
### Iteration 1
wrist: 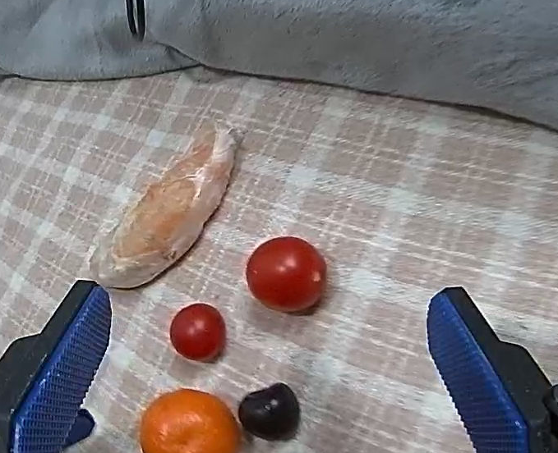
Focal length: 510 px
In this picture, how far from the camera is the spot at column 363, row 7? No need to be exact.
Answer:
18 centimetres
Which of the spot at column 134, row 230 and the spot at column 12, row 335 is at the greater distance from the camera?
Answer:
The spot at column 12, row 335
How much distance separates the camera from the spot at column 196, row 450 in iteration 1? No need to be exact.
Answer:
18 centimetres

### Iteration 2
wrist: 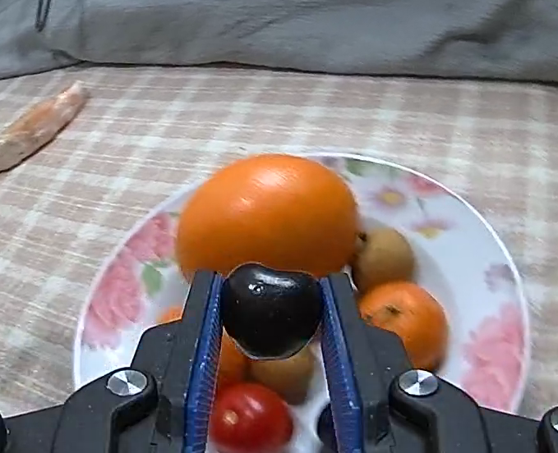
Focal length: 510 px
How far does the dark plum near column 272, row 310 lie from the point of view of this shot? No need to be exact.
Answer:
12 centimetres
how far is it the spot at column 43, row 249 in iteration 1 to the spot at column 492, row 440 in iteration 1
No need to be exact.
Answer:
28 centimetres
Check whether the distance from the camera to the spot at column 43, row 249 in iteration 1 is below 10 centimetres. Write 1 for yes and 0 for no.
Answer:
0
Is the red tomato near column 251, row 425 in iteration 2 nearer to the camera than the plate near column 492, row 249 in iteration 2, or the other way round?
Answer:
The red tomato
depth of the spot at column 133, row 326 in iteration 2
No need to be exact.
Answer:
21 centimetres
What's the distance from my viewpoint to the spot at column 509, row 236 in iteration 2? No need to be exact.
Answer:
23 centimetres
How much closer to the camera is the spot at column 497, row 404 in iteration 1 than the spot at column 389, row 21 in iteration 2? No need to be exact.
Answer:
23 centimetres
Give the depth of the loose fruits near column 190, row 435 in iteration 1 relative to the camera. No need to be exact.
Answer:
18 centimetres
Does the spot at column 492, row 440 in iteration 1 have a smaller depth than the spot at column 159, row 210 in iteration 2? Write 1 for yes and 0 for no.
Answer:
1
